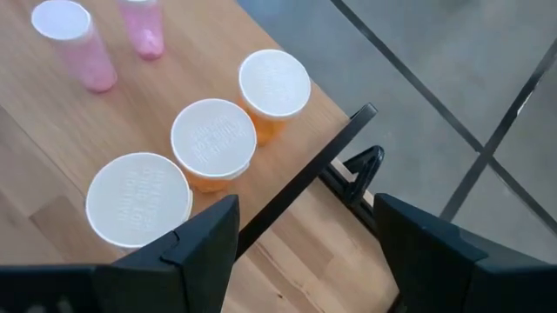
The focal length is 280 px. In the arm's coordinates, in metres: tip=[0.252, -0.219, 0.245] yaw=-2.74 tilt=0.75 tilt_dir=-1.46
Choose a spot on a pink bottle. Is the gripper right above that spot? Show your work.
Pink bottle: pixel (61, 18)
Spot straight below the gripper: (270, 225)
Gap right in the image ~ -0.125 m
Gap up in the image ~ 0.102 m
Image right, in the arm's axes = (cos(yaw), sin(yaw)) = (cos(-2.74), sin(-2.74)) = (-0.920, -0.391)
Image up, in the arm's axes = (-sin(yaw), cos(yaw)) = (0.391, -0.920)
Move = gap right * image right + gap up * image up = -0.125 * (-0.920, -0.391) + 0.102 * (0.391, -0.920) = (0.155, -0.045) m
New position = tip + move = (0.252, -0.219) + (0.155, -0.045) = (0.407, -0.264) m
Length of the move = sqrt(0.155**2 + (-0.045)**2) = 0.161 m
Lined up (within 0.02 m)? 0.161 >= 0.02, so no
